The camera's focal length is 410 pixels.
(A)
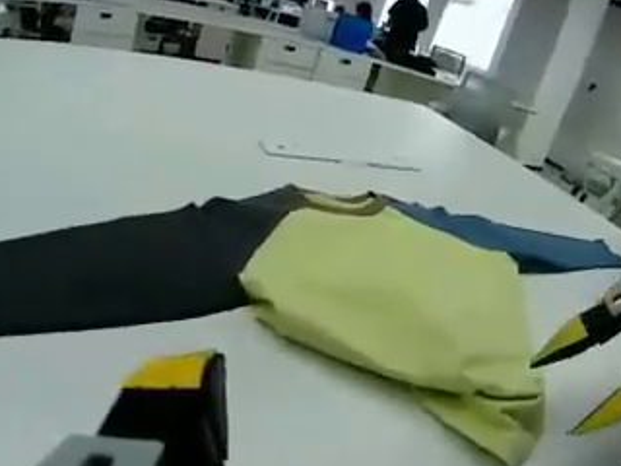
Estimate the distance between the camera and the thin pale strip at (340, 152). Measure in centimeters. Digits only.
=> 68.3
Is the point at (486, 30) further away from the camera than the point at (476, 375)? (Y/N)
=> Y
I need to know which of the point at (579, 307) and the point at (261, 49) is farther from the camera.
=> point at (261, 49)
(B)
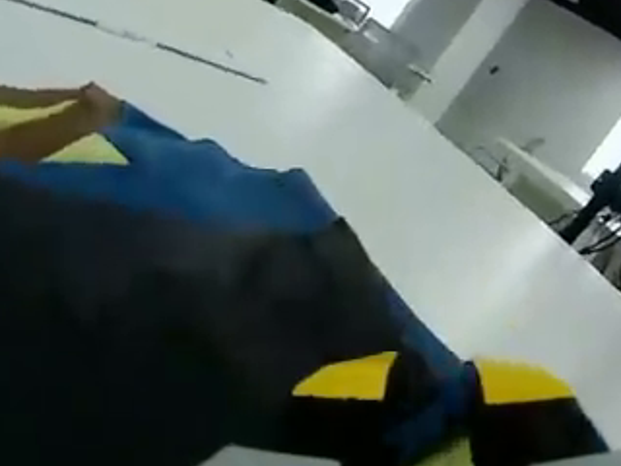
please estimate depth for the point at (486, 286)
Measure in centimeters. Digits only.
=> 25.0
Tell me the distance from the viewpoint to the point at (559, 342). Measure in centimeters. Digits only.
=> 23.0
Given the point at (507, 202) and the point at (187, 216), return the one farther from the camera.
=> point at (507, 202)
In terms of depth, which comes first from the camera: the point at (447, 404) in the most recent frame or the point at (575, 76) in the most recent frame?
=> point at (447, 404) in the most recent frame
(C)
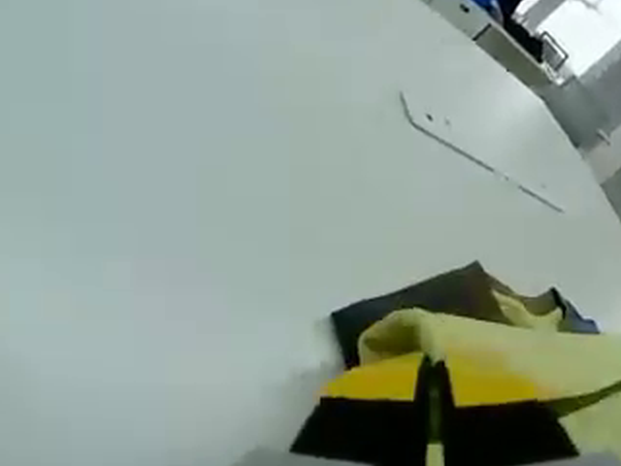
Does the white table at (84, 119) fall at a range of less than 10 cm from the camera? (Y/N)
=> N
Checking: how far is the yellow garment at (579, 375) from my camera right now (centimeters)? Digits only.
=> 19.2
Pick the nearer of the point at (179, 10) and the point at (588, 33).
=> point at (179, 10)
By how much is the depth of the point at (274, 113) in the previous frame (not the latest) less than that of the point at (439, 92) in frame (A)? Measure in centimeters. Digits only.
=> 262.7
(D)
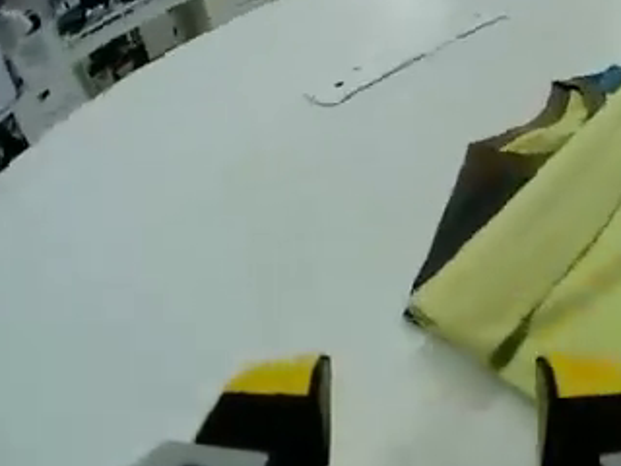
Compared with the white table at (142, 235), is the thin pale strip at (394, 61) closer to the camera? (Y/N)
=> N
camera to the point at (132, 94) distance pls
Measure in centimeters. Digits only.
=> 65.2
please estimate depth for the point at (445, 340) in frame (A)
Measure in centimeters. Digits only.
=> 29.6
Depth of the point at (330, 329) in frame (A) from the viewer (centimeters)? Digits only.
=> 28.6
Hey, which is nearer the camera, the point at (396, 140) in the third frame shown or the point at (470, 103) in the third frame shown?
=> point at (396, 140) in the third frame shown
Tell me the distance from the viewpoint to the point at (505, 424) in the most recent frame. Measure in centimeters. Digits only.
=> 13.6
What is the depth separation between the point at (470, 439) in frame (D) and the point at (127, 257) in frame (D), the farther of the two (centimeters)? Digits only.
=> 16.9
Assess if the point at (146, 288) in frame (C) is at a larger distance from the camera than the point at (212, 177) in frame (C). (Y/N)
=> N
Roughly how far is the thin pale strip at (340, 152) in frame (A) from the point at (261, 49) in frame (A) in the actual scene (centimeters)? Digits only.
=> 184.9
